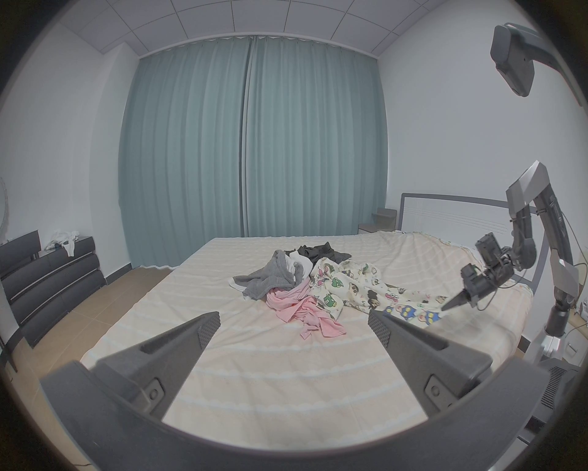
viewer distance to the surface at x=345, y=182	1.7 m
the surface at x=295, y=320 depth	0.4 m
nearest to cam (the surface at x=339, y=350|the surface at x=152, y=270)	The surface at x=339, y=350
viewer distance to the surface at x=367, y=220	2.0 m
